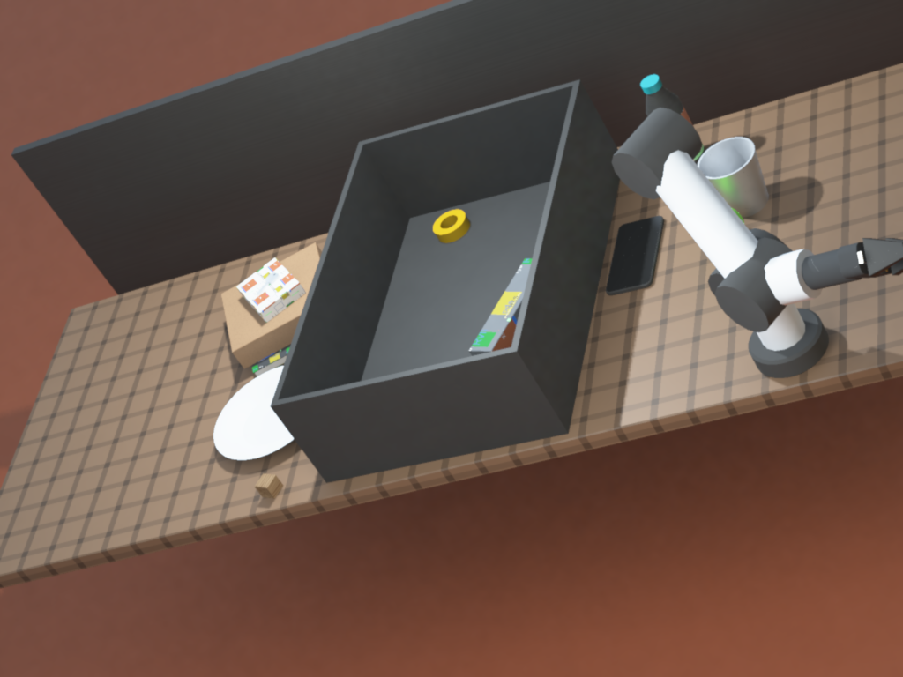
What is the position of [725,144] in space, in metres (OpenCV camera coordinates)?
(0.406, -0.288, 3.212)

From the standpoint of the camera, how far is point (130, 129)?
3.813 meters

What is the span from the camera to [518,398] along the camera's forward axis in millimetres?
3014

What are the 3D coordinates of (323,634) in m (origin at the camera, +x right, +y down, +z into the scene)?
(-0.232, 0.535, 3.918)

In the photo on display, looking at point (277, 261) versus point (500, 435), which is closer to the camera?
point (500, 435)

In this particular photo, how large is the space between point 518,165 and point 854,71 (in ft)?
1.854

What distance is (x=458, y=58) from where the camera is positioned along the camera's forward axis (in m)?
3.604

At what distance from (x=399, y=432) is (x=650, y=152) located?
24.05 inches

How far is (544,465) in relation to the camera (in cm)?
396.7

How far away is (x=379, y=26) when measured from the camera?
3.599 meters

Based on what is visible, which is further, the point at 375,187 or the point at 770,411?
the point at 770,411

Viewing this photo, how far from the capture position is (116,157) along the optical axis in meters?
3.864

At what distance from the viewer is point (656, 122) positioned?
2.775 metres

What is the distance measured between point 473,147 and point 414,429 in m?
0.591

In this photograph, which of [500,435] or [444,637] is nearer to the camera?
[500,435]

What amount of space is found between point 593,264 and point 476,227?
0.315 m

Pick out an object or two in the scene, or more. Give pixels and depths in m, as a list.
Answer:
- cube (269, 486): 3.239 m

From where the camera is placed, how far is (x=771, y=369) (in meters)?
2.913
